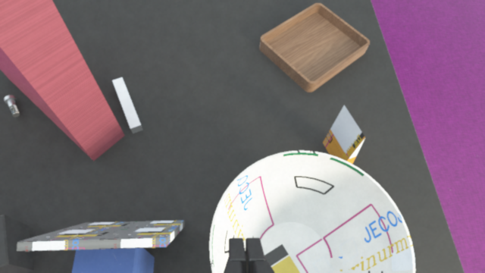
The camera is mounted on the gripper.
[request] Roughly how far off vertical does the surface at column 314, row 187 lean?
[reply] 30 degrees.
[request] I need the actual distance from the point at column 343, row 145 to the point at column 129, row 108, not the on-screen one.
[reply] 26 cm.
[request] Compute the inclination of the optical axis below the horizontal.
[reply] 61 degrees.
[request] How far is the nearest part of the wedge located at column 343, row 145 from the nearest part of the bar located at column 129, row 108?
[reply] 22 cm.
